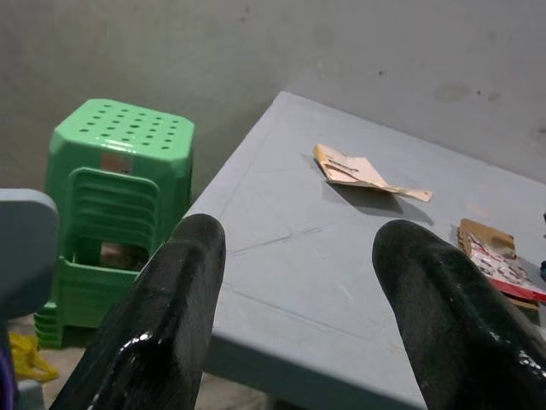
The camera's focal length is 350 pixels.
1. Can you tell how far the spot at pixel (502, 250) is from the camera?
42.1 cm
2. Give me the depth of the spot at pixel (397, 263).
9.0 cm
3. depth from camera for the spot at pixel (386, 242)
9.8 cm
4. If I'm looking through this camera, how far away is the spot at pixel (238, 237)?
29.3 cm
